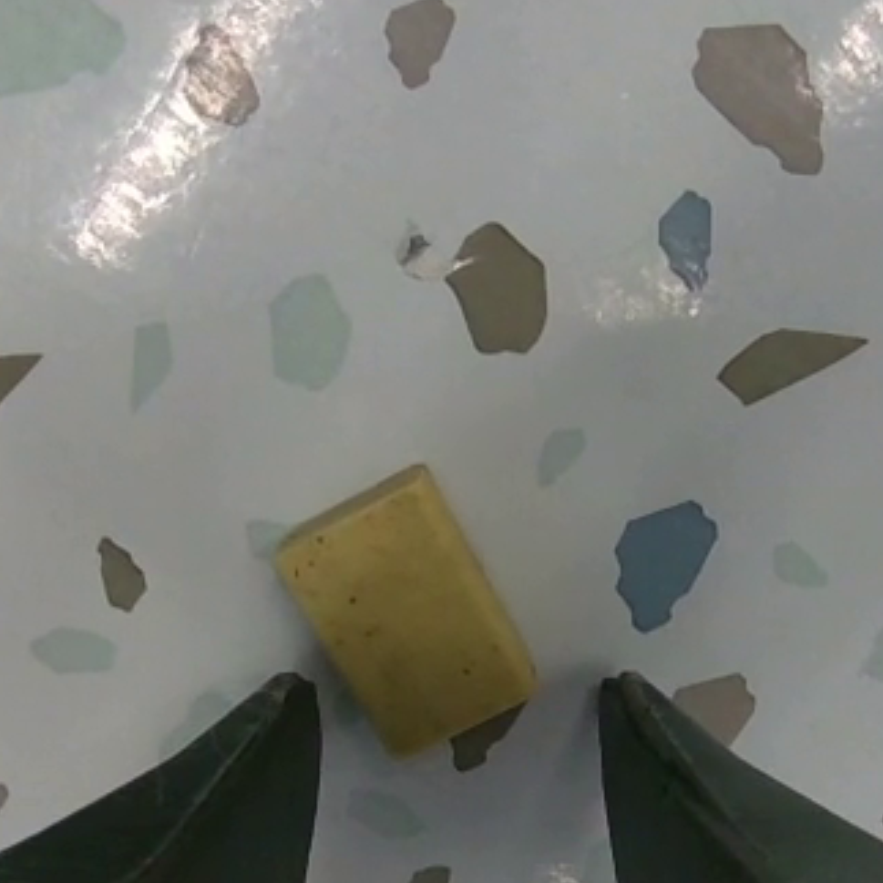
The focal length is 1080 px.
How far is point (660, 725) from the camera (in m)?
0.12
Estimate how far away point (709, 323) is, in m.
0.14
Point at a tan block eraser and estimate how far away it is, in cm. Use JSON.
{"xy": [381, 572], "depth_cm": 13.4}
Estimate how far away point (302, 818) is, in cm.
13.7
